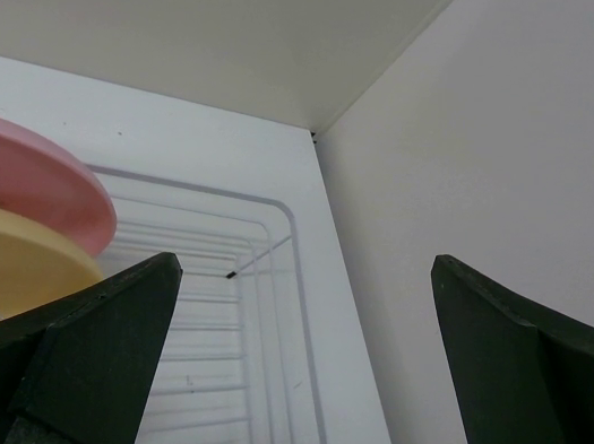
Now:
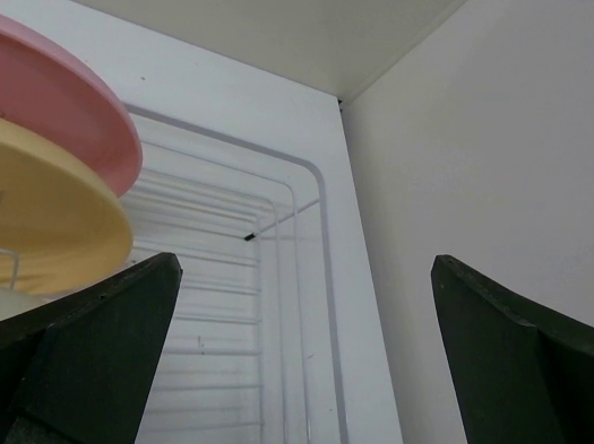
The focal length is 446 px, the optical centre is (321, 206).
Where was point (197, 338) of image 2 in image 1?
[186, 377]
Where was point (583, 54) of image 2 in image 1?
[524, 79]
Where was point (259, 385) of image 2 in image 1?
[248, 418]
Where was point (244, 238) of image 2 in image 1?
[226, 277]
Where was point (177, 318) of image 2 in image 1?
[166, 355]
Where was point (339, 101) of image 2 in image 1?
[313, 133]
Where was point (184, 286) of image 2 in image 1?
[170, 328]
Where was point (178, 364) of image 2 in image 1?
[168, 404]
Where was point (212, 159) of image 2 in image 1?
[189, 205]
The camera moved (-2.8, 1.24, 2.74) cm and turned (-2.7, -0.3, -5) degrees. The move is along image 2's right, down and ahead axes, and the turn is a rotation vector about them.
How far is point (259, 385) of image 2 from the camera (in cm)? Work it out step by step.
In image 1: (248, 418)
Lens distortion: small
With the camera's turn undone = (248, 418) rotated by (2.7, 0.3, 5) degrees = (235, 386)
Parallax in x = 235 − 259 = -24 px
Pixels from centre = 235 − 321 = -86 px
Depth = (focal length × move right − pixels from centre × move ahead) ÷ parallax = (446 × (-2.8) − (-86) × 2.74) ÷ (-24) = (-1248.8 − (-235.64)) ÷ (-24) = -1013.16 ÷ (-24) = 42.2 cm
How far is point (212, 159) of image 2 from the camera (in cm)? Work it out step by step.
In image 1: (189, 205)
Lens distortion: small
With the camera's turn undone = (189, 205) rotated by (2.7, 0.3, 5) degrees = (193, 173)
Parallax in x = 193 − 212 = -19 px
Pixels from centre = 193 − 321 = -128 px
Depth = (focal length × move right − pixels from centre × move ahead) ÷ parallax = (446 × (-2.8) − (-128) × 2.74) ÷ (-19) = (-1248.8 − (-350.72)) ÷ (-19) = -898.08 ÷ (-19) = 47.3 cm
